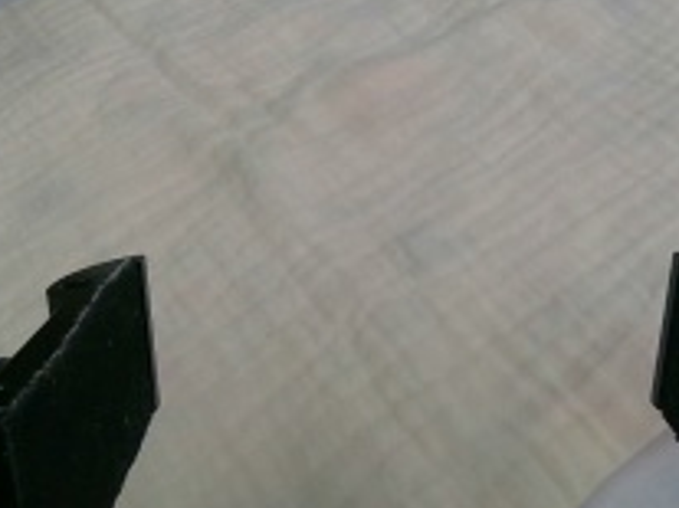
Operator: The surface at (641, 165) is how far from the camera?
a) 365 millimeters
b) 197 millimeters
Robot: b)
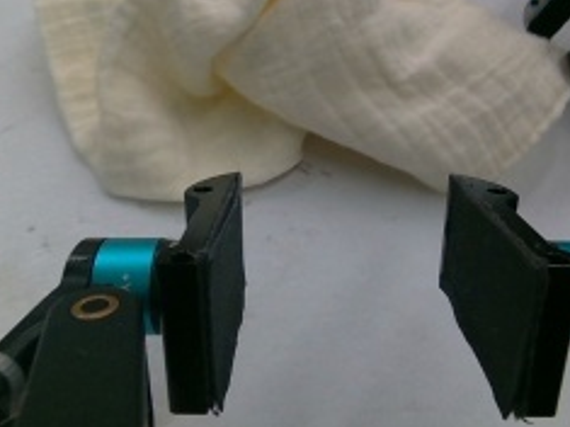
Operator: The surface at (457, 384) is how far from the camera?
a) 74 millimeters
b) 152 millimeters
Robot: b)
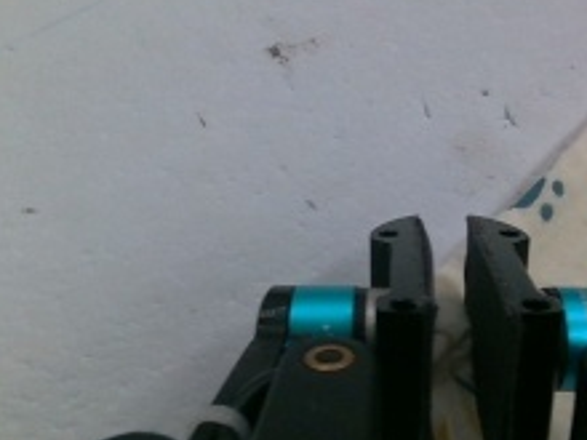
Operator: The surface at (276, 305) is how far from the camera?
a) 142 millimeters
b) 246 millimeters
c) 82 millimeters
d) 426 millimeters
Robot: c)
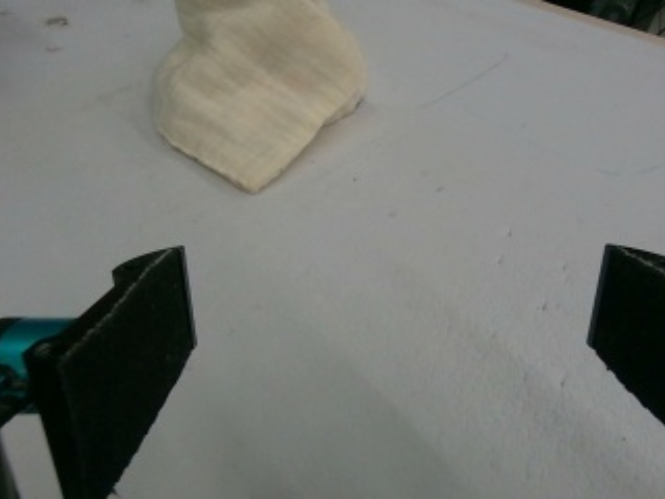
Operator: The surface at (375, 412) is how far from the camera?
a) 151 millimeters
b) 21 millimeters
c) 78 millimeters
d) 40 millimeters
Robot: a)
